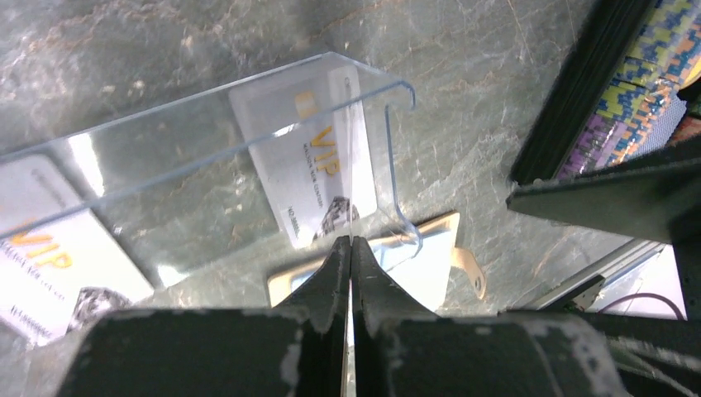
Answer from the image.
Is the spot at (336, 69) or is the spot at (590, 186) the farther one from the camera?
A) the spot at (590, 186) B) the spot at (336, 69)
-> B
The spot at (399, 121): how much farther than the spot at (340, 19)?
A) 8.2 cm B) 2.7 cm C) 4.7 cm
-> C
Is the distance from the camera to the spot at (345, 191) smaller than the distance from the camera to the spot at (318, 133)?
A) Yes B) No
-> B
What distance is the spot at (502, 175) from the camera at?
A) 29.6 cm B) 4.2 cm C) 8.1 cm D) 15.5 cm
-> A
How far off is the spot at (340, 19) from the spot at (345, 191)?
A) 6.8 cm B) 9.7 cm
-> B
